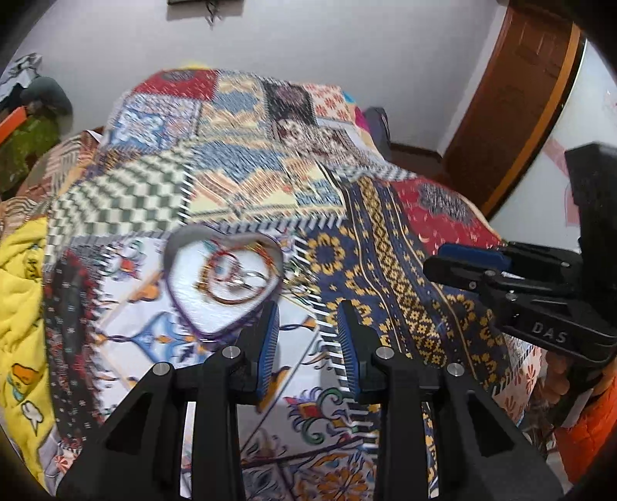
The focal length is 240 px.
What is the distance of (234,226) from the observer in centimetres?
22.1

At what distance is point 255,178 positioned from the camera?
245mm

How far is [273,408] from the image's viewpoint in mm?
133

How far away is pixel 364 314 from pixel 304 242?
0.294ft

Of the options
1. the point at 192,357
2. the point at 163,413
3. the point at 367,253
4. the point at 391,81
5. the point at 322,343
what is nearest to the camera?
the point at 163,413

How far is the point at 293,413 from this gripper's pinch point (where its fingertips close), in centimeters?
8.0

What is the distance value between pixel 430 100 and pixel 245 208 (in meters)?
1.92

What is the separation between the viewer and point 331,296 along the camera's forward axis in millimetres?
211

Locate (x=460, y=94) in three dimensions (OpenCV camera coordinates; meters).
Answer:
(1.270, -1.296, 1.377)

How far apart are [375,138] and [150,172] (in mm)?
1399

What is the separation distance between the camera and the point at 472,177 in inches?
59.49

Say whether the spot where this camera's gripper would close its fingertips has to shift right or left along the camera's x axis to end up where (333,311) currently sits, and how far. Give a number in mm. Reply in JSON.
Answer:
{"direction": "right", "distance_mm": 20}

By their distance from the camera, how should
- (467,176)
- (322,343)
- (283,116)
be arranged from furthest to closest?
(467,176) > (283,116) > (322,343)

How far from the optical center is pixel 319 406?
0.462 feet

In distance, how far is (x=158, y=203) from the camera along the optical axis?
0.683ft

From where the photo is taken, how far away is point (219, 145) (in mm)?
287

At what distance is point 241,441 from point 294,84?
862mm

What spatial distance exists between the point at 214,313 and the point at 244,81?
674mm

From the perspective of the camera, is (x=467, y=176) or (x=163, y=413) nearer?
(x=163, y=413)

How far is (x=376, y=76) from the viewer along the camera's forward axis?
121.3 centimetres

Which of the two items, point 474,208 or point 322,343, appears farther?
point 474,208

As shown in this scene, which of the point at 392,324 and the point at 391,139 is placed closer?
the point at 392,324

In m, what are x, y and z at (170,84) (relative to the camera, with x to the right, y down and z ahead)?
(-0.365, -0.431, 0.428)

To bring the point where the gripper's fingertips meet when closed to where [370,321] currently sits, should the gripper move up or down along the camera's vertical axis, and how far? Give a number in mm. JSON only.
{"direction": "down", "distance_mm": 28}

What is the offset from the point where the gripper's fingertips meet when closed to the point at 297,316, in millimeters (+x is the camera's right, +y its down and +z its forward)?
(-9, 21, 57)

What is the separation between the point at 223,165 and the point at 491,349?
0.34m

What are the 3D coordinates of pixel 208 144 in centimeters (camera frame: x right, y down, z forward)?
(-13.6, -14.0, 27.6)
